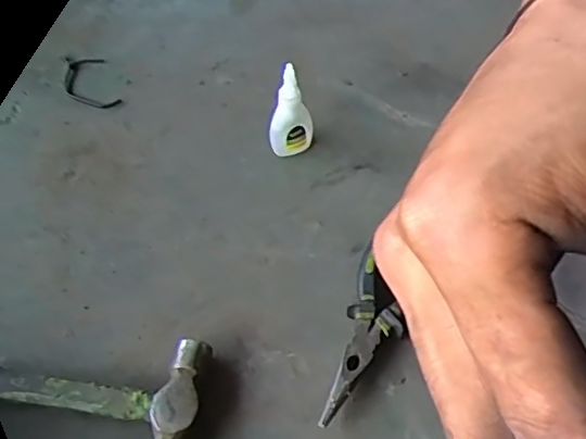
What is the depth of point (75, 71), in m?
0.556
